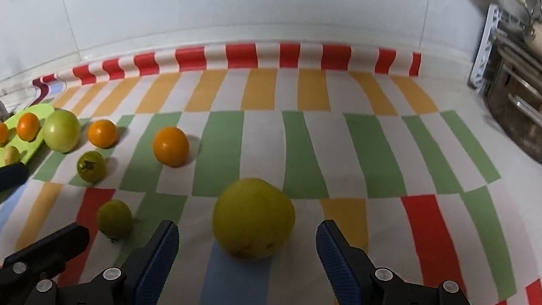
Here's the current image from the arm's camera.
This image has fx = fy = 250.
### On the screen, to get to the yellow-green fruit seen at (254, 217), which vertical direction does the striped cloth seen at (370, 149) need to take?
Down.

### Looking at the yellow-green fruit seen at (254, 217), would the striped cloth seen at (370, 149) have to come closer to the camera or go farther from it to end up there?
Closer.

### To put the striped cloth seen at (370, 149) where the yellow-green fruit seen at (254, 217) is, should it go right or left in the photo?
Left.

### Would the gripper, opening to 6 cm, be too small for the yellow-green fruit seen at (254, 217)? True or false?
False.

